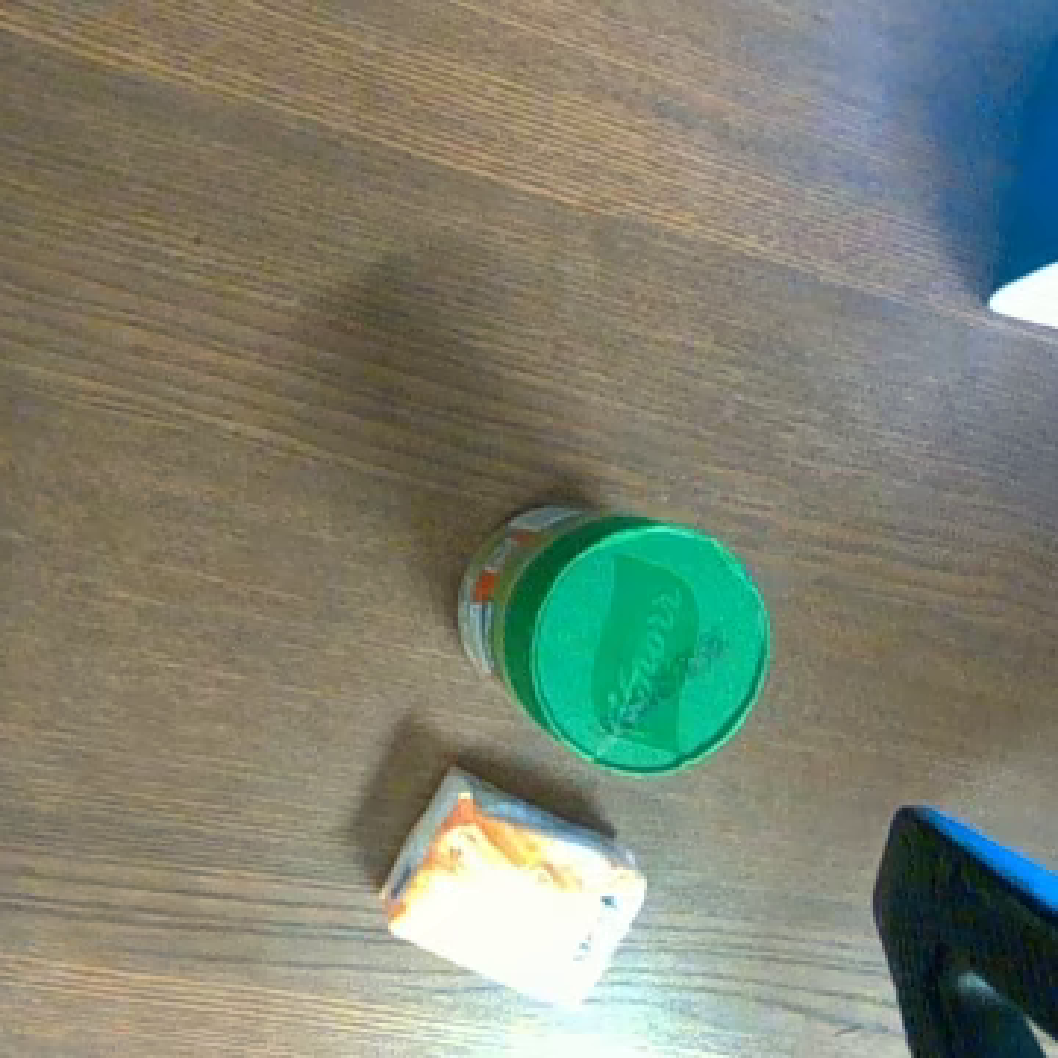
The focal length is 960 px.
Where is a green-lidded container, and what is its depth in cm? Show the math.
Position in the image: (609, 606)
Endpoints: (533, 719), (707, 536)
Apparent size = √((707 − 533)² + (719 − 536)²) = 253 px
Real size ≈ 6.4 cm
Depth = focal length × real size ÷ apparent size = 960 × 6.4 ÷ 253 = 24.3 cm
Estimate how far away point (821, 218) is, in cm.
33.5
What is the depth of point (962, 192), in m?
0.34
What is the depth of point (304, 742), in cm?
31.5
